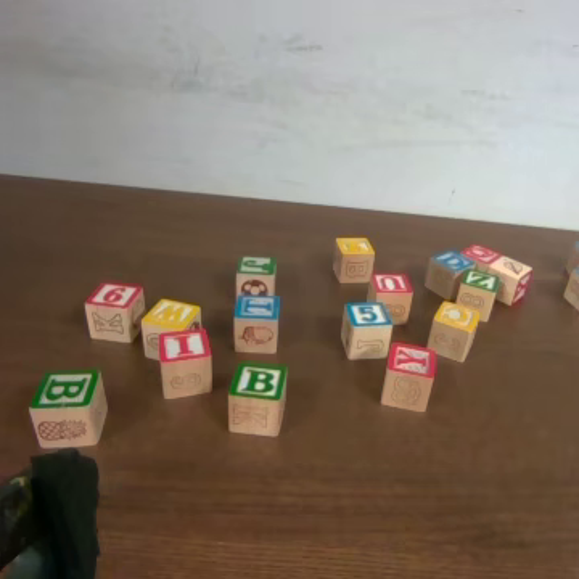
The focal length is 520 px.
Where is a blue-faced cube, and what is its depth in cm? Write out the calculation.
Location: (254, 320)
Edge pixels: (234, 324), (279, 324)
Span in pixels = 279 - 234 = 45 px
Real span ≈ 3.1 cm
Depth = focal length * real span / span in pixels = 520 * 3.1 / 45 = 35.8 cm
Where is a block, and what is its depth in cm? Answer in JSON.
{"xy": [69, 402], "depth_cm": 27.8}
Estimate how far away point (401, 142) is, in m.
0.580
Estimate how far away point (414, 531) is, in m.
0.269
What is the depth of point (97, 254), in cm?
46.8
